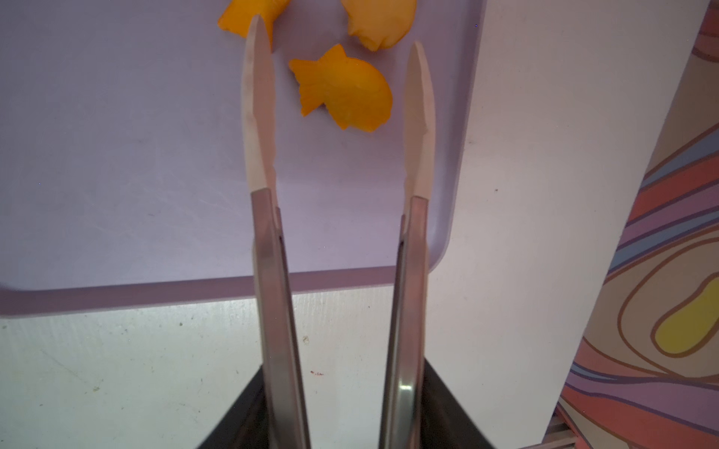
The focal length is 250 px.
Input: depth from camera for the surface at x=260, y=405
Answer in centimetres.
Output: 7.2 centimetres
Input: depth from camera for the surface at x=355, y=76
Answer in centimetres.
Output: 14.7 centimetres
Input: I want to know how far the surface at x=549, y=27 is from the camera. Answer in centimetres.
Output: 18.2 centimetres
